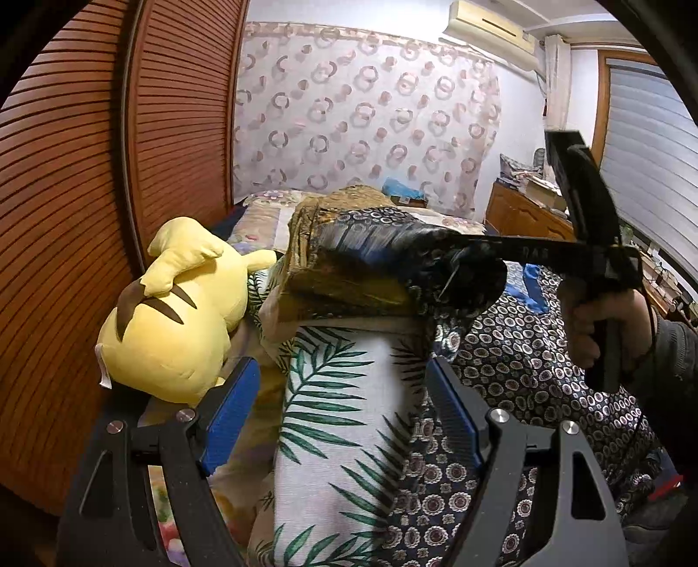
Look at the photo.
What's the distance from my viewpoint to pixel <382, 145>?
1.874 m.
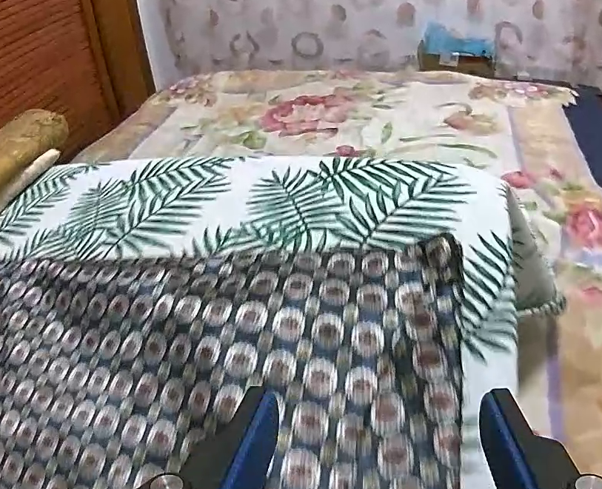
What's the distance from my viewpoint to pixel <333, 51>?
2.092 m.
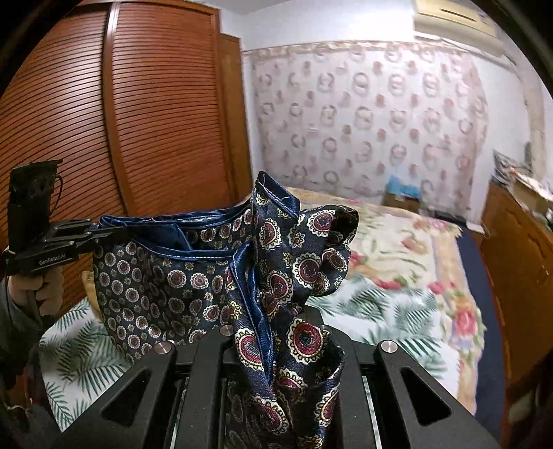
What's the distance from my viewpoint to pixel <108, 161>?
0.646 m.
